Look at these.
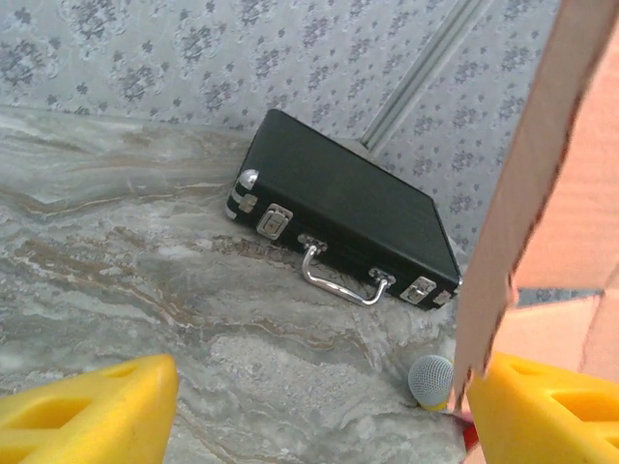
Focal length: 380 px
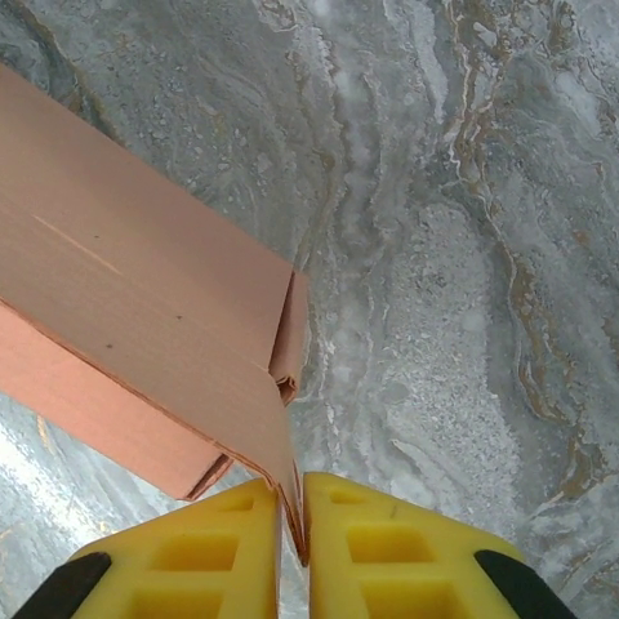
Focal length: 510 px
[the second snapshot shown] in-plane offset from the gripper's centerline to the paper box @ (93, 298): left by 4 cm / up by 3 cm
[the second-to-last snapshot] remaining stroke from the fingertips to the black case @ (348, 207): 34 cm
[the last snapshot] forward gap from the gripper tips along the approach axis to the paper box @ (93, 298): 2 cm
